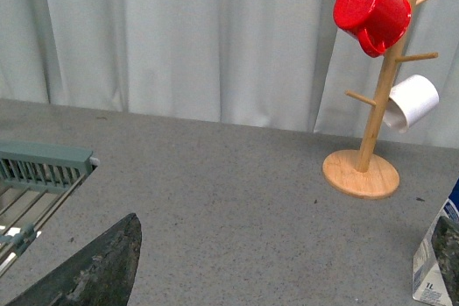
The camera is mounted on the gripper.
what's the forward distance to the red mug from the fingertips along the tool axis
Options: 17 centimeters | 36 centimeters | 9 centimeters | 4 centimeters

36 centimeters

Checking alignment with the red mug: does the arm go left or right?
Options: left | right

right

